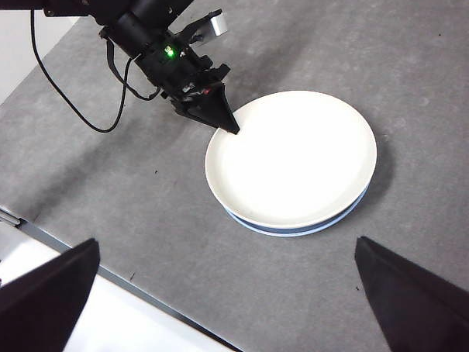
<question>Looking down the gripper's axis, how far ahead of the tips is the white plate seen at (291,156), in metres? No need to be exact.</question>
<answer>0.32 metres</answer>
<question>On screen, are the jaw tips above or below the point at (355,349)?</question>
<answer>above</answer>
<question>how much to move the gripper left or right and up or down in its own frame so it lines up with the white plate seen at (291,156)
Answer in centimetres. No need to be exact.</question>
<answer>right 8 centimetres / down 8 centimetres</answer>
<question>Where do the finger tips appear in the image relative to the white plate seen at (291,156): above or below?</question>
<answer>below</answer>
